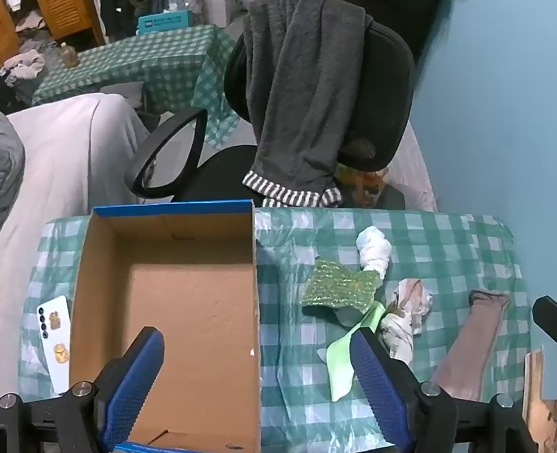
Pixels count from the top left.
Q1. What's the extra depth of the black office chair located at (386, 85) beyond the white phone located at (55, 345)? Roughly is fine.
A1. 195 mm

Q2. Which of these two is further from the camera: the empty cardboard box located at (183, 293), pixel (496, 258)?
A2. pixel (496, 258)

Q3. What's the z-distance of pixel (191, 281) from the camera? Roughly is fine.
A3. 410 mm

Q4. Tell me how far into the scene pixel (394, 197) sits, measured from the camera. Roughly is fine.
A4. 598 mm

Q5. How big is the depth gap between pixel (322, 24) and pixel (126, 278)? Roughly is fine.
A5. 96 mm

